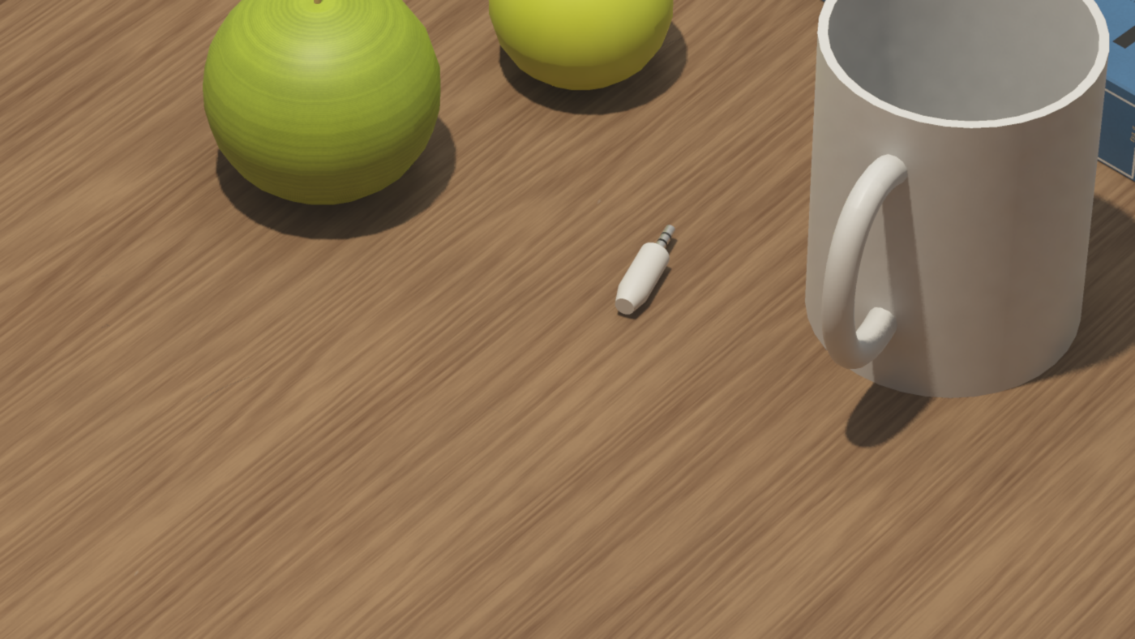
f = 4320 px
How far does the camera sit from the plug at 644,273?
It's about 1.37 m away.

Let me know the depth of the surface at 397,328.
I'd estimate 1.37 m.

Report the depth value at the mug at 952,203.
Around 1.29 m.

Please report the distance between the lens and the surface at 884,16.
The depth is 1.34 m.

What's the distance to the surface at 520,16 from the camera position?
Somewhere near 1.42 m.

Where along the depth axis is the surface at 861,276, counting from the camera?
About 1.33 m from the camera.

